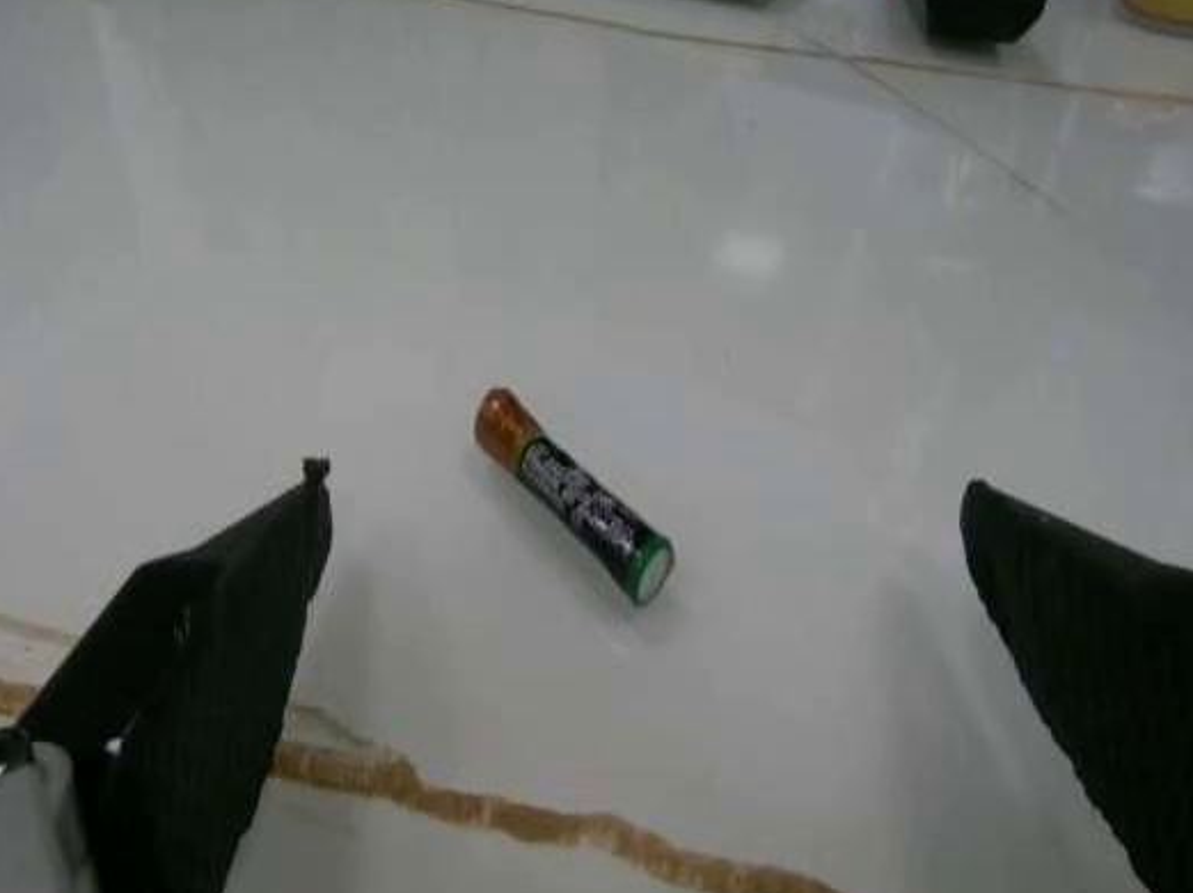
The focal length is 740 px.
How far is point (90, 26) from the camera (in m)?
0.291
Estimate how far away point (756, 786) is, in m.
0.103
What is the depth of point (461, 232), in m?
0.197
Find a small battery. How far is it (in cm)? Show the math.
Location: (637, 555)
Endpoints: (482, 402), (663, 583)
Span in pixels = sqrt((663 - 482)^2 + (583 - 402)^2) = 256 px
Physical span ≈ 4.4 cm
Distance = focal length * physical span / span in pixels = 740 * 4.4 / 256 = 12.7 cm
